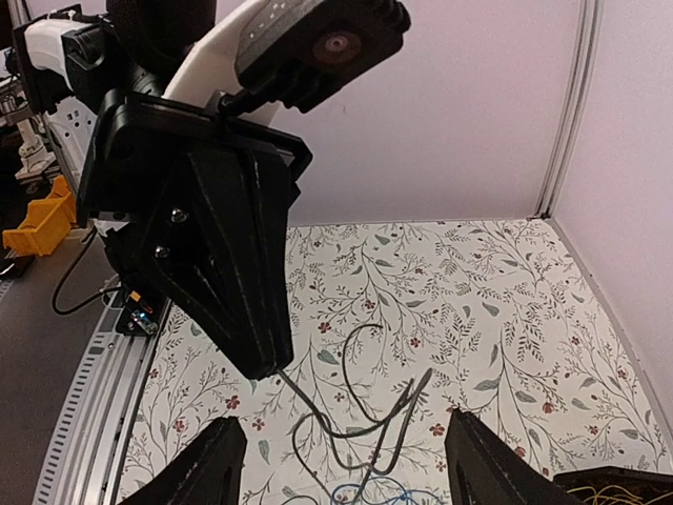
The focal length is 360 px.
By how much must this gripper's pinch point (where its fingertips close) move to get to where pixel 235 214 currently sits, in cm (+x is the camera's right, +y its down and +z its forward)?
(-3.6, -6.4, 2.2)

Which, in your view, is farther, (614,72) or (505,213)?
(505,213)

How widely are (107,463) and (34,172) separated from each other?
1.152 meters

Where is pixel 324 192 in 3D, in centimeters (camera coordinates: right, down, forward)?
(-2.6, -11.4, 69.3)

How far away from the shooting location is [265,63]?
9.9 cm

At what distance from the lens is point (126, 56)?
17.9cm

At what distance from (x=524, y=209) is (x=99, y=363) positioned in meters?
0.857

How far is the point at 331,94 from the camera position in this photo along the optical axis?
0.390ft

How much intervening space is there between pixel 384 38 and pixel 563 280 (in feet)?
1.906

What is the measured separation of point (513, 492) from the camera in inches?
2.13

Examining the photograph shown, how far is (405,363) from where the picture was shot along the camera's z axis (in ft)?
1.449

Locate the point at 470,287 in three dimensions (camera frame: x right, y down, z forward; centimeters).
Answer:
(20.7, 5.8, 53.4)

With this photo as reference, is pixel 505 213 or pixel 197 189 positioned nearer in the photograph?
pixel 197 189

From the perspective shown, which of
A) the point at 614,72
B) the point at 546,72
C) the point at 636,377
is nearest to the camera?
the point at 636,377

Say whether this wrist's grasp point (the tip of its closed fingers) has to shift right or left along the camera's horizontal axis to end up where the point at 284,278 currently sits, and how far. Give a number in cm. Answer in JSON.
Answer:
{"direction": "left", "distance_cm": 2.0}

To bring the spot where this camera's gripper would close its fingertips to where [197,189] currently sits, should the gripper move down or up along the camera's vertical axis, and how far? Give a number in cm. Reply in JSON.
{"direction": "up", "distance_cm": 7.2}

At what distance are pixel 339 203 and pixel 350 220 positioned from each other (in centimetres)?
4.7

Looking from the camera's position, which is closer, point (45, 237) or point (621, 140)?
point (621, 140)

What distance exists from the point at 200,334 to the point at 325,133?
39.5cm

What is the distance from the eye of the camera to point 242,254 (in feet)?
0.372

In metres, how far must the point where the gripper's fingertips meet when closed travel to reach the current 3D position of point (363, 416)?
0.331

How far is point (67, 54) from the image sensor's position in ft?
0.589

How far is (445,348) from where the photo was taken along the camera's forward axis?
1.493ft

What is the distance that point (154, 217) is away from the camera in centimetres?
12.5

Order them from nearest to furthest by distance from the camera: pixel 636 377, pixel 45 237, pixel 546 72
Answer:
pixel 636 377
pixel 546 72
pixel 45 237

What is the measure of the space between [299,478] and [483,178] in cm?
61.2

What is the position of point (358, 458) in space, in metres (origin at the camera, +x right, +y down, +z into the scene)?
(0.022, 0.229, 0.351)
